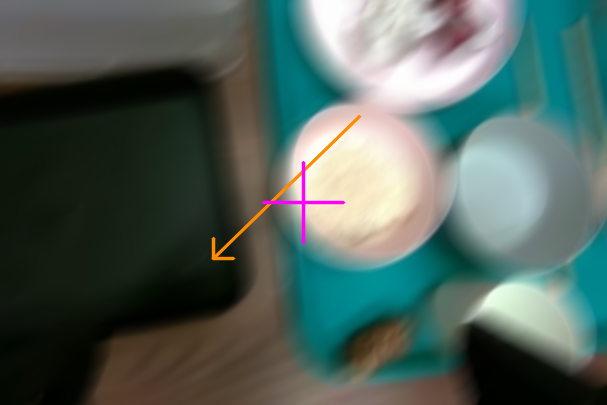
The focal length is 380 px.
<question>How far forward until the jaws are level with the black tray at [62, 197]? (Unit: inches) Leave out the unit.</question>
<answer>7.7</answer>
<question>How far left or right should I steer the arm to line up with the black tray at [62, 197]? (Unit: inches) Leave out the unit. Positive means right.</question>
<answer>-6.9</answer>
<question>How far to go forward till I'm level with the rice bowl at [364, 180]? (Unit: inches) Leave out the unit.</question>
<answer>8.1</answer>
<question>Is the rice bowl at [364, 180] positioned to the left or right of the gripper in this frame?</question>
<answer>right</answer>
